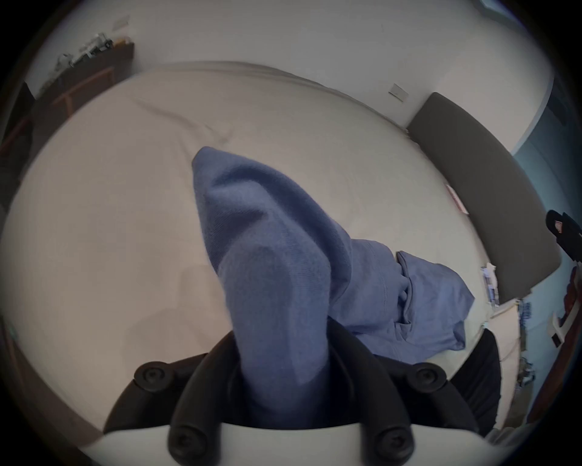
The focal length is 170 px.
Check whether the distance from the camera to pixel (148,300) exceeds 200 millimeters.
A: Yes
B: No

B

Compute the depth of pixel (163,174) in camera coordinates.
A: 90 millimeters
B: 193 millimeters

B

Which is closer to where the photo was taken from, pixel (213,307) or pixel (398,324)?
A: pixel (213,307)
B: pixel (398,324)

A

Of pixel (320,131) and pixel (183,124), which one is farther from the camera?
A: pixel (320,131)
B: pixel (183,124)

A

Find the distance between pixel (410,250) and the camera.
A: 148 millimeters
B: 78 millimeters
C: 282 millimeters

C

